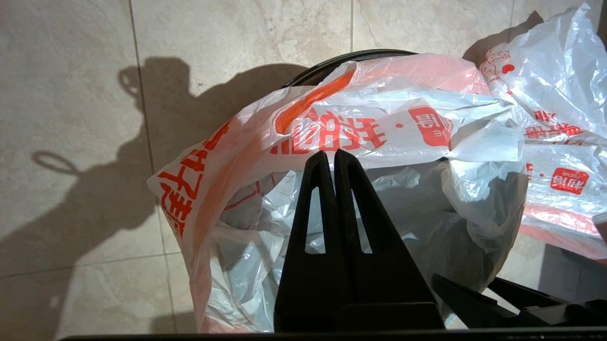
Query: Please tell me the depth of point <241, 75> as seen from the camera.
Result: 449 millimeters
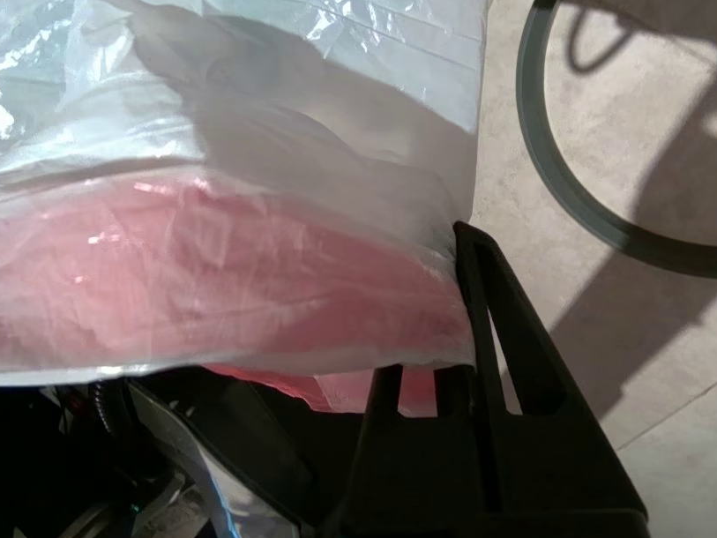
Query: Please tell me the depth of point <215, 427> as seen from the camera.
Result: 422 millimeters
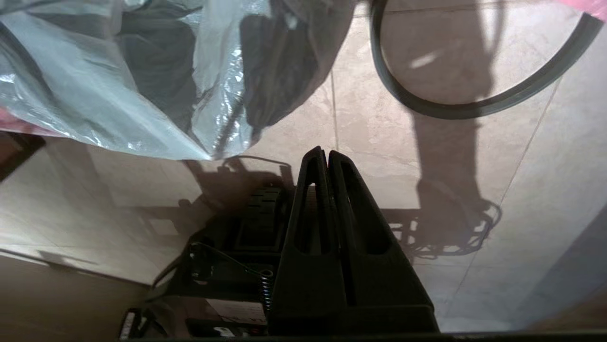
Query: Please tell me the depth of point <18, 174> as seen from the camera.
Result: 695 millimeters
